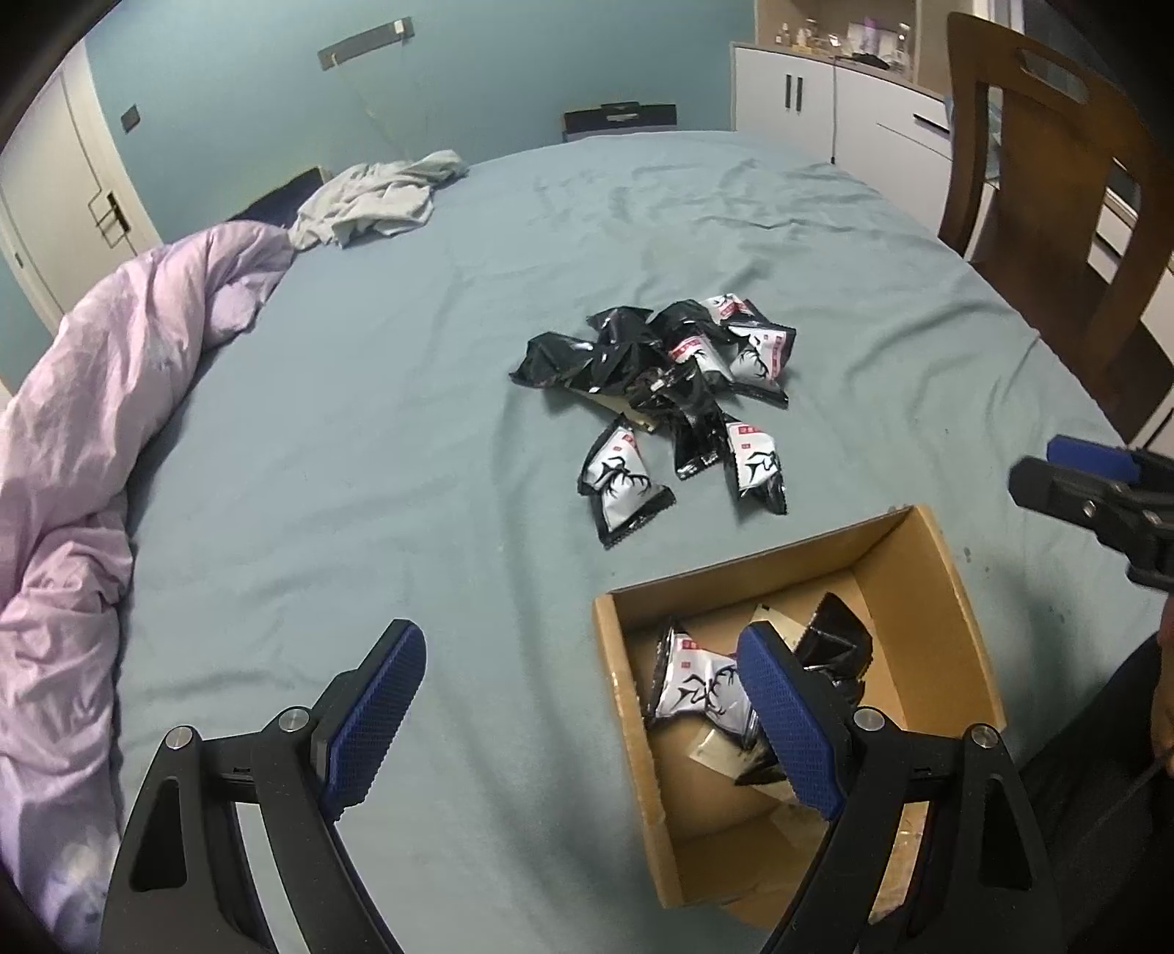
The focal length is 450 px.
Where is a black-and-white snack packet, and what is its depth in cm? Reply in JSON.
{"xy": [625, 498], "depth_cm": 25.7}
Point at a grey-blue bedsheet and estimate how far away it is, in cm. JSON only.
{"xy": [356, 468], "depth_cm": 31.6}
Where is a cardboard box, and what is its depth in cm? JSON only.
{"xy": [715, 842], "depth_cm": 17.6}
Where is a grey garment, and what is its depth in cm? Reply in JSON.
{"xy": [385, 197], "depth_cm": 54.7}
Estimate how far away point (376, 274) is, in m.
0.485
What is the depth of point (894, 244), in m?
0.428
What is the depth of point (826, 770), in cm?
6.1
